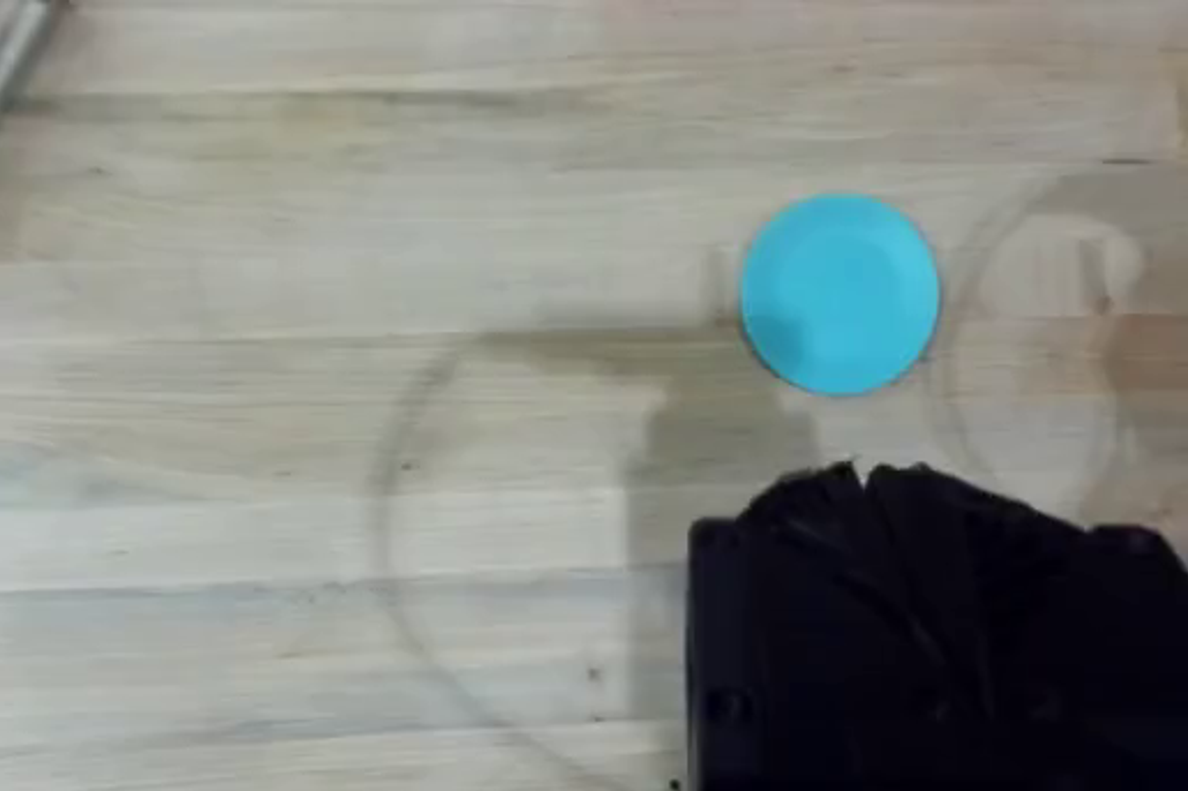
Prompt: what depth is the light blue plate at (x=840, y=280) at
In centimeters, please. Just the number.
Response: 48.7

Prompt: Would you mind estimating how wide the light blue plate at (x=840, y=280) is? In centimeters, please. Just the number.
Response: 11.6

